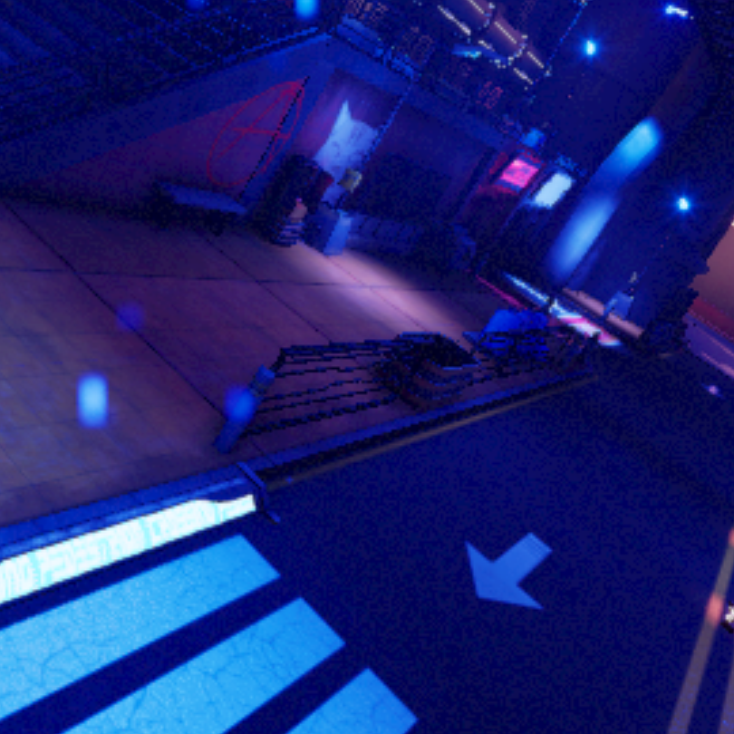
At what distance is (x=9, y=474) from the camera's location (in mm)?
7497

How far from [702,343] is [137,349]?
2006 inches

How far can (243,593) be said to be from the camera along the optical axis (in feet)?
28.2

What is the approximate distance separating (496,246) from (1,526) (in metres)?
33.7

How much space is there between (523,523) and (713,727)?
127 inches

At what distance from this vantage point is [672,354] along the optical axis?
4360cm

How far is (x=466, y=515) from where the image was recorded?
43.6 feet

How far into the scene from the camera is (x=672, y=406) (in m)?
30.9

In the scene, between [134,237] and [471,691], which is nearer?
[471,691]

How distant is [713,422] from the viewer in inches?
1280

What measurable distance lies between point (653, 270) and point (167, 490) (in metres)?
39.1

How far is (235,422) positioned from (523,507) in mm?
6376

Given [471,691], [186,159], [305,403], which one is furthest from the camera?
[186,159]

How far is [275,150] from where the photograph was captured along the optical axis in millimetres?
18311

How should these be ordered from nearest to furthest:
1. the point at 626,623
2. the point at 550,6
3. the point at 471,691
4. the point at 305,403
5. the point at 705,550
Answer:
the point at 471,691 → the point at 305,403 → the point at 626,623 → the point at 705,550 → the point at 550,6

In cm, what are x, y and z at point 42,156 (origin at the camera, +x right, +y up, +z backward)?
(-516, 330, -1288)

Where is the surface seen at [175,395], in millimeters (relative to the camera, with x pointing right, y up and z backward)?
(-2337, -301, -10554)

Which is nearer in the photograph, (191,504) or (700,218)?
(191,504)

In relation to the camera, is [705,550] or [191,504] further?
[705,550]

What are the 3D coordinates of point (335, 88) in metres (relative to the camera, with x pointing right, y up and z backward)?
(-0.70, 6.37, -19.19)

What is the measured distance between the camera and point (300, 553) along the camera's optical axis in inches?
385

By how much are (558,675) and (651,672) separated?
2.06 meters

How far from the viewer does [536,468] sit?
1698 centimetres
